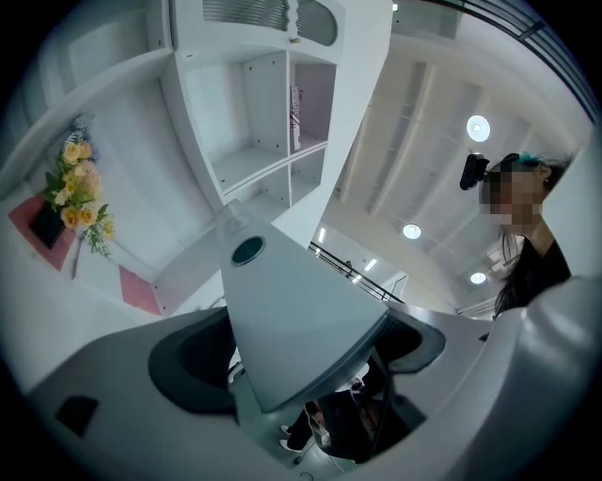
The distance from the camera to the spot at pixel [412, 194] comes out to 4.08 m.
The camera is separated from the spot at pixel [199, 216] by 0.64 m.
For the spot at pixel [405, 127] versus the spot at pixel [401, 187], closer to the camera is the spot at pixel [405, 127].
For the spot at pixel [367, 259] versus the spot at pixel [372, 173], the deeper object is the spot at pixel [367, 259].
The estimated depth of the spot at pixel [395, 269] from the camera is 5.19 m.
